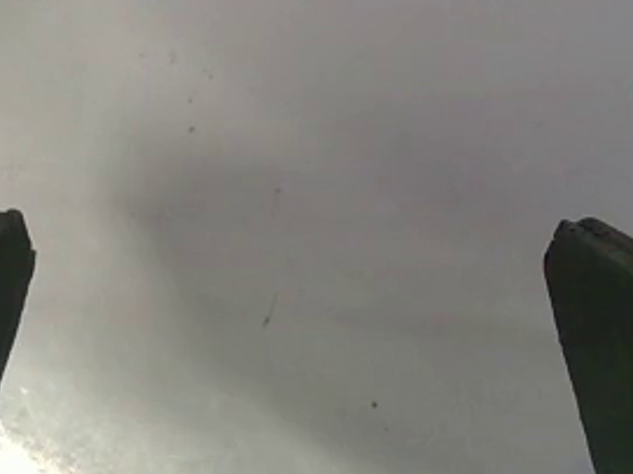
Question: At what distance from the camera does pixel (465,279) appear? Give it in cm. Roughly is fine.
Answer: It's roughly 17 centimeters from the lens.

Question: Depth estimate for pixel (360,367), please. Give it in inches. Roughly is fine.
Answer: Somewhere near 7 inches.

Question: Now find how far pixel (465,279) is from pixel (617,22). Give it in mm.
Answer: About 55 millimeters, straight-line.

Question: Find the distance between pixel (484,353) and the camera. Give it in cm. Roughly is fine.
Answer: Around 17 centimeters.

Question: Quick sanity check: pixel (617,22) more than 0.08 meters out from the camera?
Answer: yes

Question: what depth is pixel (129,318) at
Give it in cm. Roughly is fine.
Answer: Maybe 18 centimeters.

